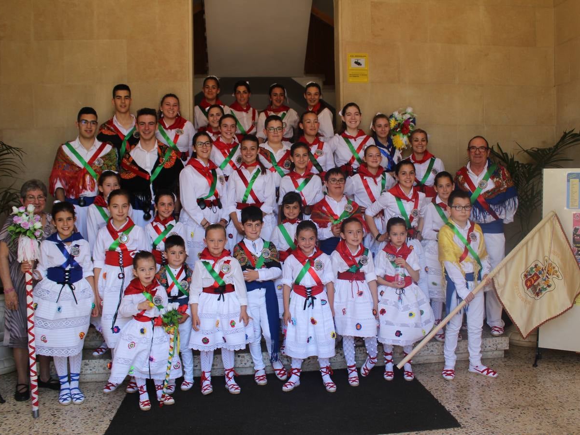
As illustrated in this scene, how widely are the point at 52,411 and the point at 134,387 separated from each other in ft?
1.93

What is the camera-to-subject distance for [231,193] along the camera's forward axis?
16.0ft

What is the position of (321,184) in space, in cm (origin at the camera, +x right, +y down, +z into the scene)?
(31, -32, 505)

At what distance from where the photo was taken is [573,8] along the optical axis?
20.2ft

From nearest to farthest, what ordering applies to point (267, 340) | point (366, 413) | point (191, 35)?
1. point (366, 413)
2. point (267, 340)
3. point (191, 35)

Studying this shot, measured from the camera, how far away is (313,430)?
3.41 meters

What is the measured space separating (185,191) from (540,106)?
15.3ft

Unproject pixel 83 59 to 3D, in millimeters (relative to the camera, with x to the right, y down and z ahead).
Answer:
(-2345, -1802, 5924)

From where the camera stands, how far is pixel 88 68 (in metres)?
5.92

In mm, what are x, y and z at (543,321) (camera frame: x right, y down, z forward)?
(2155, 879, 4347)

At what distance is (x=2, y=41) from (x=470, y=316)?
226 inches

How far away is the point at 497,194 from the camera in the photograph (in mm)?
5106

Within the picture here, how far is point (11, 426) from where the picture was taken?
359cm

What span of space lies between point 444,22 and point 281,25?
10.8 feet

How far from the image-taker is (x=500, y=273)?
4318 millimetres

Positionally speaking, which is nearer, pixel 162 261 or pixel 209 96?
pixel 162 261

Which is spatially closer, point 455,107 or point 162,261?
point 162,261

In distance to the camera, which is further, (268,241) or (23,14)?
(23,14)

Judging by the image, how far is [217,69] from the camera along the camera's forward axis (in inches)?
392

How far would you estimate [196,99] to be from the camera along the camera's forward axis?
1021 cm

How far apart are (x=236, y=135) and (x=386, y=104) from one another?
189 centimetres

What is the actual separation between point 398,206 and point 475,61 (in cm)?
286

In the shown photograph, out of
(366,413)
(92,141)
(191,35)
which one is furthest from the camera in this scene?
(191,35)
